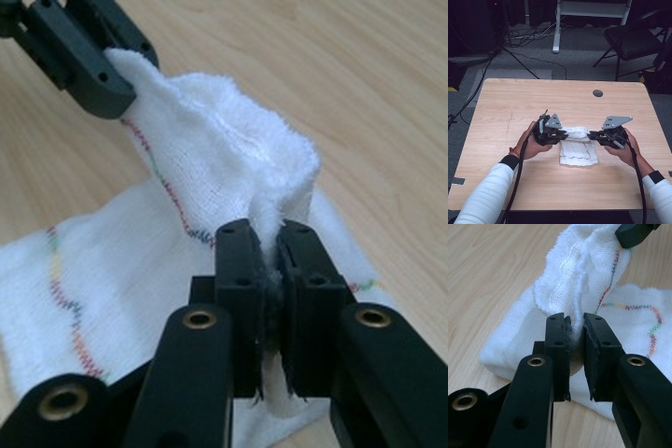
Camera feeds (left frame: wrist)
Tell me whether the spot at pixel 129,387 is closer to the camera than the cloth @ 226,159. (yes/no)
Yes.
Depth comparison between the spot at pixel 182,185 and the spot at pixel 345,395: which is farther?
The spot at pixel 182,185.
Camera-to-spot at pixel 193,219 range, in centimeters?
10.3 cm.
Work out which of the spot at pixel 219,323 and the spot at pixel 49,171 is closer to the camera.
The spot at pixel 219,323.
